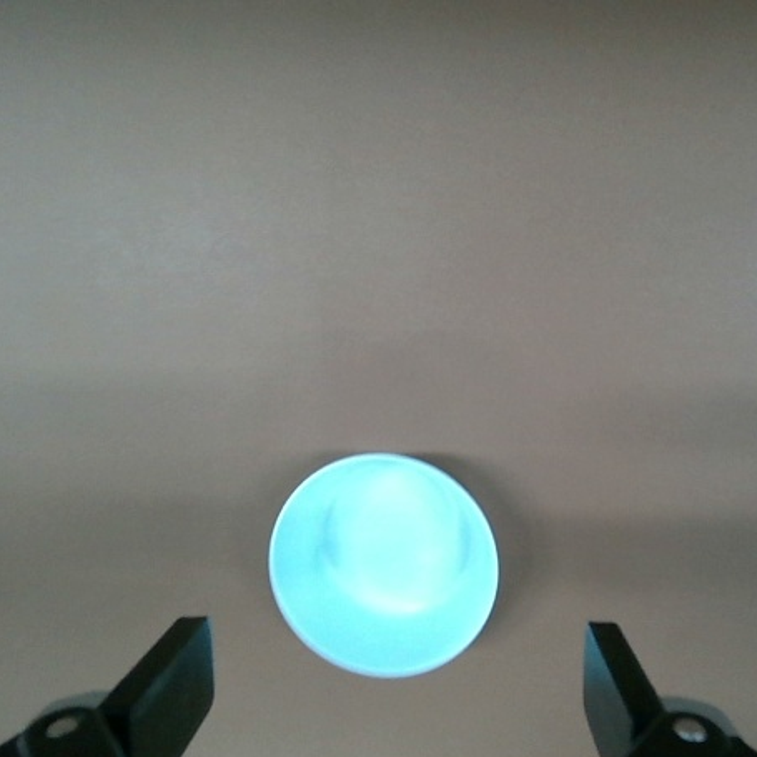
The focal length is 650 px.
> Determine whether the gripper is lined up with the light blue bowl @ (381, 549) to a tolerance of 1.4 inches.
nope
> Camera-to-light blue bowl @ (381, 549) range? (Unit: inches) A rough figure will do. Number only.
15
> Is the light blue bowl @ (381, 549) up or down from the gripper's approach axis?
down
